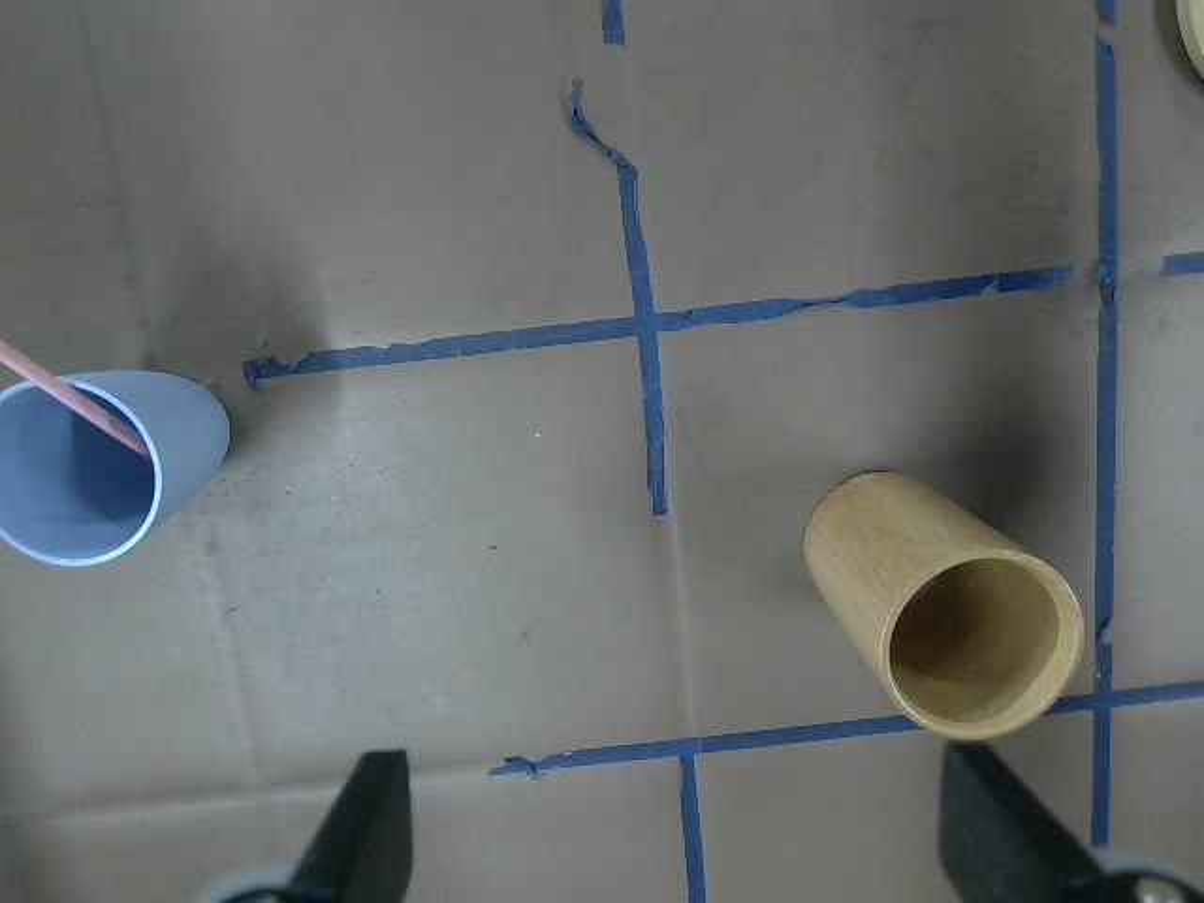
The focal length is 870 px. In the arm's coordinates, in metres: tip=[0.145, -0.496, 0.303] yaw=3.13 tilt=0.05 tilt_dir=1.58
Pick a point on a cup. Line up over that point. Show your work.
Cup: pixel (83, 471)
Spot straight below the gripper: (630, 479)
Gap right in the picture ≈ -0.256 m
Gap up in the picture ≈ 0.017 m
Picture right, in the arm's axes = (cos(yaw), sin(yaw)) = (cos(3.13), sin(3.13)) = (-1.000, 0.012)
Picture up, in the arm's axes = (-sin(yaw), cos(yaw)) = (-0.012, -1.000)
Move = gap right × picture right + gap up × picture up = -0.256 × (-1.000, 0.012) + 0.017 × (-0.012, -1.000) = (0.256, -0.020) m
Target = tip + move = (0.145, -0.496) + (0.256, -0.020) = (0.401, -0.516) m
Distance to move = √(0.256² + (-0.020)²) = 0.257 m
Already lined up (within 0.02 m)? 0.257 ≥ 0.02, so no
